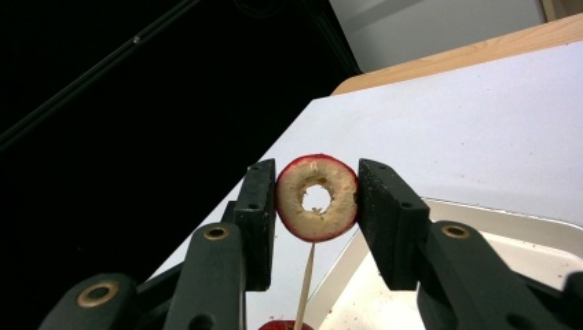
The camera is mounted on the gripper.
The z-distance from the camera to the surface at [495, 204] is 210 mm.
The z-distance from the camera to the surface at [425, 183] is 266 mm.
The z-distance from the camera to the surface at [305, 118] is 578 mm.
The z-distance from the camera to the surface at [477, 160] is 249 mm.
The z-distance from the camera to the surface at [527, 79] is 282 mm.
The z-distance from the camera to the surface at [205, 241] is 65 mm.
